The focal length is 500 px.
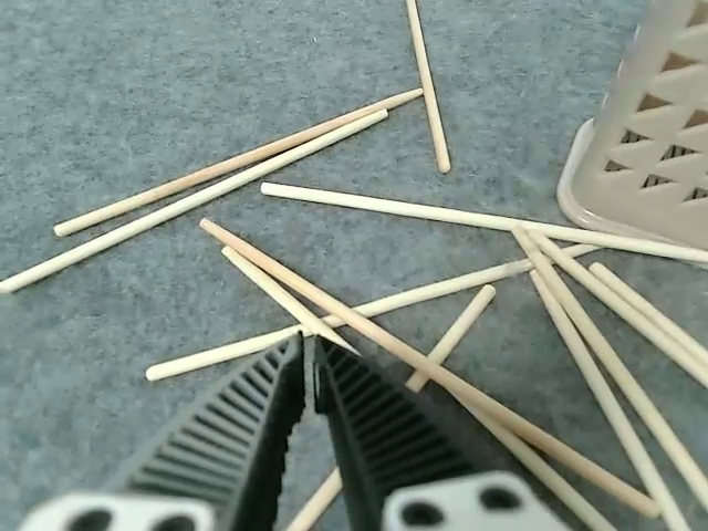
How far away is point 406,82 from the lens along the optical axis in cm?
24.3

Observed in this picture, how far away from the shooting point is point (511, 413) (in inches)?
6.43

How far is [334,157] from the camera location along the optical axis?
22.3 centimetres

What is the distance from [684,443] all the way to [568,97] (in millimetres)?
152

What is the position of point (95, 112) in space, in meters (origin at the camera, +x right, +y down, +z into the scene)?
(-0.126, -0.077, 0.246)

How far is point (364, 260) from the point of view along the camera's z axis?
198mm

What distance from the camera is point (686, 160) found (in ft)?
0.527

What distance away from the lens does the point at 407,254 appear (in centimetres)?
19.8

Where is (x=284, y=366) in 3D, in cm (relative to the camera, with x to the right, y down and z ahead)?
(-1.5, 2.2, 11.3)

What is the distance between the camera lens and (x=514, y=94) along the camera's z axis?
0.235 m

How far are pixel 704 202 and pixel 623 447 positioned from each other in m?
0.087

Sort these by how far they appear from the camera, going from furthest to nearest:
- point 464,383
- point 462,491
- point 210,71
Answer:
point 210,71 > point 464,383 > point 462,491

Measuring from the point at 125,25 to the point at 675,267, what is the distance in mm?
293

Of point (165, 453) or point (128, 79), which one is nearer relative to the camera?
point (165, 453)

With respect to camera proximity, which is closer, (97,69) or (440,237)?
(440,237)

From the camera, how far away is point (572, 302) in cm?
18.0

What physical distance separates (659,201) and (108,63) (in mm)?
264

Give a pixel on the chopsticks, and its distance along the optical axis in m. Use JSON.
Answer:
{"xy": [239, 162], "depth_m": 0.222}
